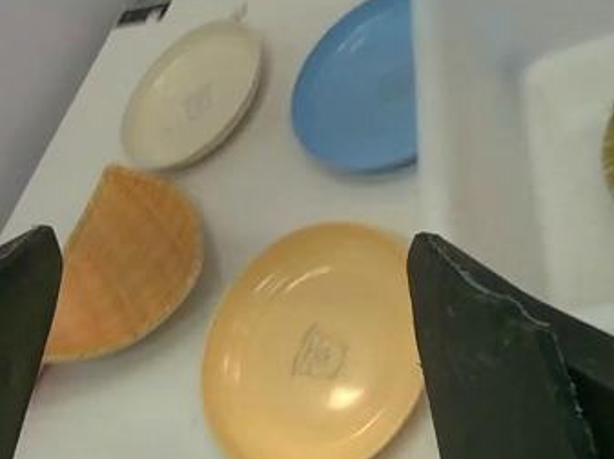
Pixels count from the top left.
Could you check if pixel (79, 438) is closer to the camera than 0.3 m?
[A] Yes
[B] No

[B] No

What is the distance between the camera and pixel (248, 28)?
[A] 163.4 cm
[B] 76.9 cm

[B] 76.9 cm

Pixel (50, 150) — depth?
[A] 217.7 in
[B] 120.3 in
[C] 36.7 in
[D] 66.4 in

[C] 36.7 in

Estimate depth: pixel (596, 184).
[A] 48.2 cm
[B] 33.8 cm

[A] 48.2 cm

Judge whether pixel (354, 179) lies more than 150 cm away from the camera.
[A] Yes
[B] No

[B] No

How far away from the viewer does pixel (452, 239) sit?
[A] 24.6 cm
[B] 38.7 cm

[B] 38.7 cm

